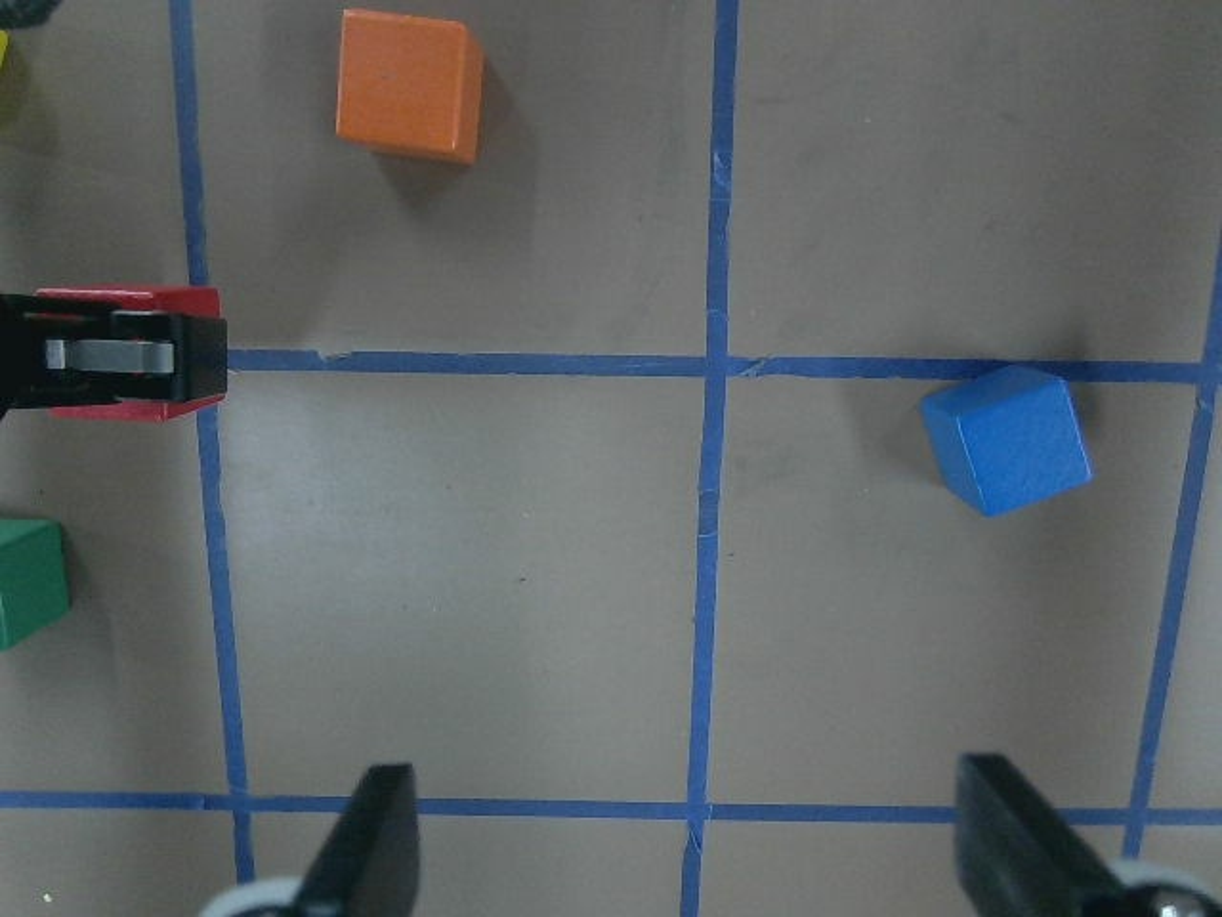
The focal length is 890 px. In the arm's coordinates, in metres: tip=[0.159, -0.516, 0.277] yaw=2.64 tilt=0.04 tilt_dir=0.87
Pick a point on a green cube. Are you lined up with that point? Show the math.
Green cube: at (31, 545)
Going straight down, the gripper lands at: (645, 490)
Gap right in the image ≈ -0.294 m
Gap up in the image ≈ -0.017 m
Image right, in the arm's axes = (cos(yaw), sin(yaw)) = (cos(2.64), sin(2.64)) = (-0.877, 0.481)
Image up, in the arm's axes = (-sin(yaw), cos(yaw)) = (-0.481, -0.877)
Move = gap right * image right + gap up * image up = -0.294 * (-0.877, 0.481) + (-0.017) * (-0.481, -0.877) = (0.266, -0.127) m
New position = tip + move = (0.159, -0.516) + (0.266, -0.127) = (0.425, -0.643) m
Distance to move = sqrt(0.266^2 + (-0.127)^2) = 0.295 m
Lined up (within 0.02 m)? 0.295 >= 0.02, so no
